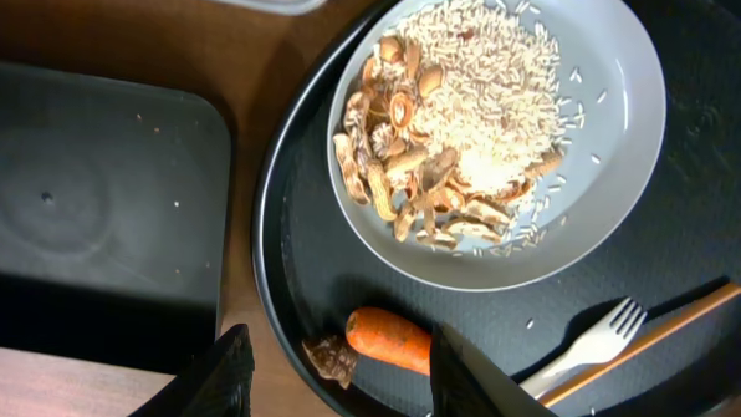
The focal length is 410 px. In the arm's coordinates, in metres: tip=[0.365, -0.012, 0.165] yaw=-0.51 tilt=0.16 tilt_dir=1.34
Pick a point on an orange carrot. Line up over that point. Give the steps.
Orange carrot: at (387, 337)
Going straight down, the gripper lands at: (354, 181)
Gap right in the picture ≈ 0.024 m
Gap up in the picture ≈ -0.110 m
Picture right, in the arm's axes = (cos(yaw), sin(yaw)) = (cos(-0.51), sin(-0.51)) = (0.873, -0.488)
Picture up, in the arm's axes = (-sin(yaw), cos(yaw)) = (0.488, 0.873)
Move = gap right × picture right + gap up × picture up = 0.024 × (0.873, -0.488) + (-0.110) × (0.488, 0.873) = (-0.033, -0.108) m
New position = tip + move = (0.365, -0.012) + (-0.033, -0.108) = (0.332, -0.120) m
Length of the move = √((-0.033)² + (-0.108)²) = 0.113 m
Already lined up (within 0.02 m)? 0.113 ≥ 0.02, so no
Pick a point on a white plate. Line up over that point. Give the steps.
White plate: at (593, 138)
Going straight down, the gripper lands at: (354, 181)
Gap right in the picture ≈ 0.142 m
Gap up in the picture ≈ 0.025 m
Picture right, in the arm's axes = (cos(yaw), sin(yaw)) = (cos(-0.51), sin(-0.51)) = (0.873, -0.488)
Picture up, in the arm's axes = (-sin(yaw), cos(yaw)) = (0.488, 0.873)
Move = gap right × picture right + gap up × picture up = 0.142 × (0.873, -0.488) + 0.025 × (0.488, 0.873) = (0.136, -0.047) m
New position = tip + move = (0.365, -0.012) + (0.136, -0.047) = (0.501, -0.059) m
Length of the move = √(0.136² + (-0.047)²) = 0.144 m
Already lined up (within 0.02 m)? 0.144 ≥ 0.02, so no
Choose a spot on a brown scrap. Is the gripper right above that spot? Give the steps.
Brown scrap: at (331, 360)
Going straight down, the gripper lands at: (354, 181)
Gap right in the picture ≈ -0.015 m
Gap up in the picture ≈ -0.131 m
Picture right, in the arm's axes = (cos(yaw), sin(yaw)) = (cos(-0.51), sin(-0.51)) = (0.873, -0.488)
Picture up, in the arm's axes = (-sin(yaw), cos(yaw)) = (0.488, 0.873)
Move = gap right × picture right + gap up × picture up = -0.015 × (0.873, -0.488) + (-0.131) × (0.488, 0.873) = (-0.077, -0.107) m
New position = tip + move = (0.365, -0.012) + (-0.077, -0.107) = (0.288, -0.119) m
Length of the move = √((-0.077)² + (-0.107)²) = 0.132 m
Lined up (within 0.02 m)? 0.132 ≥ 0.02, so no
